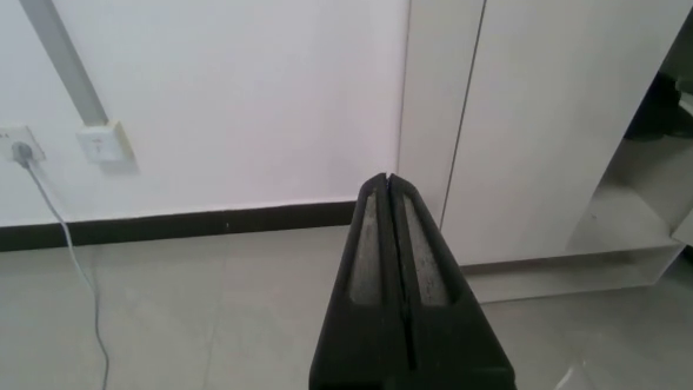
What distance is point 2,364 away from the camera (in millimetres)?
586

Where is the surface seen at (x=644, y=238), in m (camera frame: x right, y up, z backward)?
(0.486, -0.071, -0.609)

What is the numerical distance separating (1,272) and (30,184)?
7.40 inches

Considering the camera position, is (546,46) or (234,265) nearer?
(546,46)

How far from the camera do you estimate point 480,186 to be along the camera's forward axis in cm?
46.3

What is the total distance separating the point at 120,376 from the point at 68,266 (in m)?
0.25

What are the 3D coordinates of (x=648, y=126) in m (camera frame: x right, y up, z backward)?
(0.412, 0.093, -0.511)

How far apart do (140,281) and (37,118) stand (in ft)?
0.98

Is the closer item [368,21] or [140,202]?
[368,21]

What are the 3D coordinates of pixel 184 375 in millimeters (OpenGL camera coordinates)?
(-242, -269, -572)

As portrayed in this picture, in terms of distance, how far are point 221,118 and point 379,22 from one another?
10.97 inches

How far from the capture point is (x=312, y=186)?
0.71 m

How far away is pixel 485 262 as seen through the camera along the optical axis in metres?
0.56

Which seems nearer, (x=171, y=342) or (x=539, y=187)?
(x=539, y=187)

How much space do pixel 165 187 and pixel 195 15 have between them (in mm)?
292

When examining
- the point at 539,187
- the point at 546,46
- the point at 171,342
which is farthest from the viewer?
the point at 171,342

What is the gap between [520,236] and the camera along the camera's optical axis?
53.7cm

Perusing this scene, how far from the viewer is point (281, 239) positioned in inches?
29.00

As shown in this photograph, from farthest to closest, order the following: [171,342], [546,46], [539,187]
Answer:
[171,342], [539,187], [546,46]

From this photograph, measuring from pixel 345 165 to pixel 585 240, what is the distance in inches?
16.39

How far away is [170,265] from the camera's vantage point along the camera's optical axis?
2.290 feet

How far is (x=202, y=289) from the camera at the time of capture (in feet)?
2.19

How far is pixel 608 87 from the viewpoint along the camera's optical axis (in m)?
0.40
